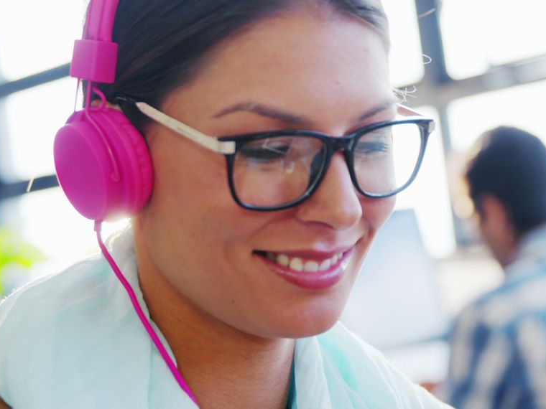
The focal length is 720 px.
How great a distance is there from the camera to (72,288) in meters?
0.78

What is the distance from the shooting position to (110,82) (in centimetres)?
72

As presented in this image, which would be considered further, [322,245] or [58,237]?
[58,237]

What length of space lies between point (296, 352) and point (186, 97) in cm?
31

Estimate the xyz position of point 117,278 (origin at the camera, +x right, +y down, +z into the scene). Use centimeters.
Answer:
(-17, 8, 77)

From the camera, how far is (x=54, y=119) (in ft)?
15.1

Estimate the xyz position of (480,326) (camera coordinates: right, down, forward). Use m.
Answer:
(0.45, 0.26, 1.54)

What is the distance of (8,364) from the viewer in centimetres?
70

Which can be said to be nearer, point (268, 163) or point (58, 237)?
point (268, 163)

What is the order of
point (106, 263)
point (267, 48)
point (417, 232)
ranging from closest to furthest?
1. point (267, 48)
2. point (106, 263)
3. point (417, 232)

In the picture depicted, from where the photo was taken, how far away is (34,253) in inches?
157

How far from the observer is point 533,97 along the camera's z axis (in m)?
2.79

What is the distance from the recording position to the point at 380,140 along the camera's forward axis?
27.5 inches

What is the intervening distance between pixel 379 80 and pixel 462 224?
8.27 feet

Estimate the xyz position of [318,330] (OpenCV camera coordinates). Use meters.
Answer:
(0.04, 0.12, 0.67)

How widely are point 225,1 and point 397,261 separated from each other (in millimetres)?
1570

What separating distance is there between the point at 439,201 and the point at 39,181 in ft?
8.24

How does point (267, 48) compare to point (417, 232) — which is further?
point (417, 232)

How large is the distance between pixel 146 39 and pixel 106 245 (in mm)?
262

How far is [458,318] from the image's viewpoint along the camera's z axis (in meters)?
1.58

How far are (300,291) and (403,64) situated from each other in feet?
8.60

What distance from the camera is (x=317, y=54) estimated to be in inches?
25.2

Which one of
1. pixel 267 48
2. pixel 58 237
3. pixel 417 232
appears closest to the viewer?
pixel 267 48
